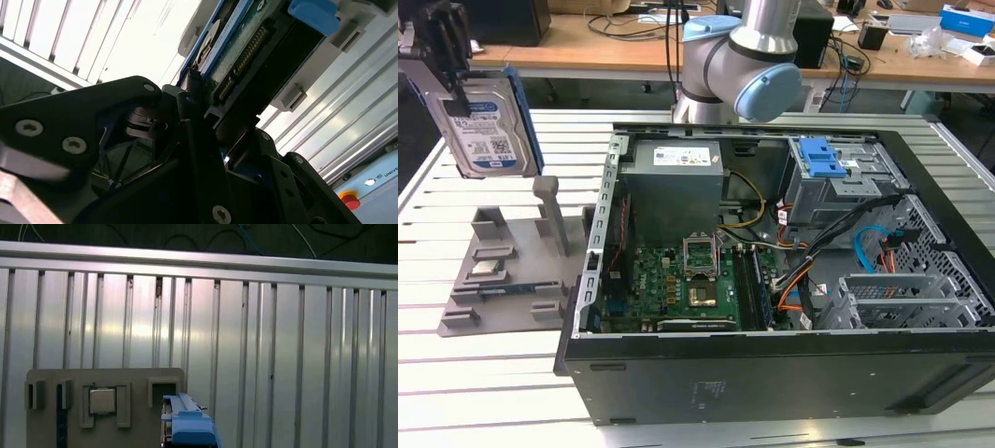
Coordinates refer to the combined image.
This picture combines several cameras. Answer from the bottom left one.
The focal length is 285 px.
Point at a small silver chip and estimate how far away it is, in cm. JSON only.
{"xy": [102, 400], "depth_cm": 36.5}
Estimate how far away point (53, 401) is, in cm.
36.8
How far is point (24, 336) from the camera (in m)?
0.381
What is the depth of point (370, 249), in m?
1.284
